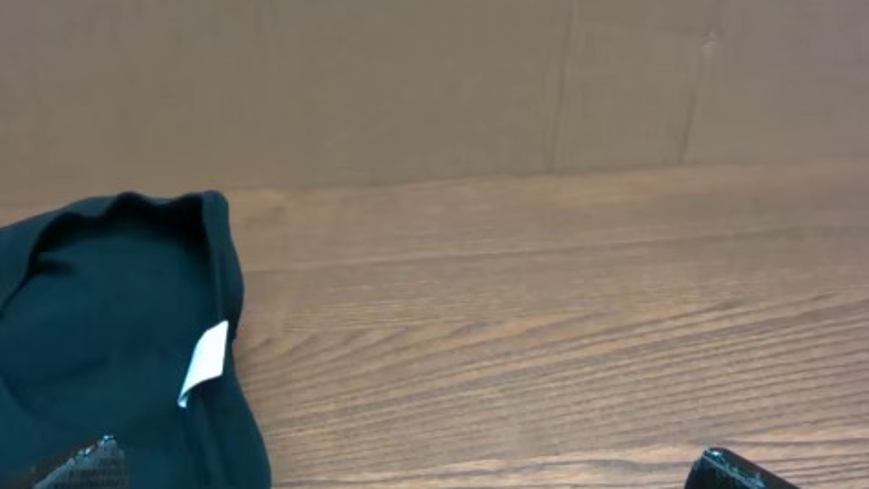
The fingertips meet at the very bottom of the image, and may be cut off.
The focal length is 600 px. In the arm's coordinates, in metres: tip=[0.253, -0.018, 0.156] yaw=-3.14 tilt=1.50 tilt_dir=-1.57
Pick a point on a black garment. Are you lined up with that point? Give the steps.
Black garment: pixel (10, 356)
Where the gripper would land if lowered straight down: below the image
Offset right in the image ≈ -0.164 m
Offset up in the image ≈ 0.122 m
Image right, in the arm's axes = (cos(yaw), sin(yaw)) = (cos(-3.14), sin(-3.14)) = (-1.000, -0.002)
Image up, in the arm's axes = (-sin(yaw), cos(yaw)) = (0.002, -1.000)
Move = offset right × image right + offset up × image up = -0.164 × (-1.000, -0.002) + 0.122 × (0.002, -1.000) = (0.164, -0.122) m
Target = tip + move = (0.253, -0.018) + (0.164, -0.122) = (0.417, -0.140) m
Length of the move = √(0.164² + (-0.122)²) = 0.204 m
Lined up (within 0.02 m)? 0.204 ≥ 0.02, so no
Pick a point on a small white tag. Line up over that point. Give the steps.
Small white tag: pixel (203, 371)
Where the gripper would land if lowered straight down: below the image
Offset right in the image ≈ -0.086 m
Offset up in the image ≈ 0.123 m
Image right, in the arm's axes = (cos(yaw), sin(yaw)) = (cos(-3.14), sin(-3.14)) = (-1.000, -0.002)
Image up, in the arm's axes = (-sin(yaw), cos(yaw)) = (0.002, -1.000)
Move = offset right × image right + offset up × image up = -0.086 × (-1.000, -0.002) + 0.123 × (0.002, -1.000) = (0.086, -0.123) m
Target = tip + move = (0.253, -0.018) + (0.086, -0.123) = (0.339, -0.141) m
Length of the move = √(0.086² + (-0.123)²) = 0.150 m
Lined up before moving (within 0.02 m)? 0.150 ≥ 0.02, so no
